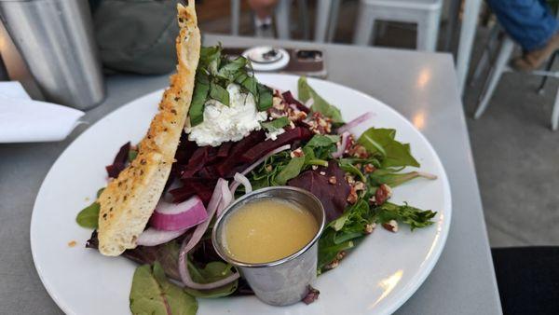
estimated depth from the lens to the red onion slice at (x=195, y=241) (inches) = 14.3
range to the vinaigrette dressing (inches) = 13.7
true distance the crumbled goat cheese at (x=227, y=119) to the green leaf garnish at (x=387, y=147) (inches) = 4.6
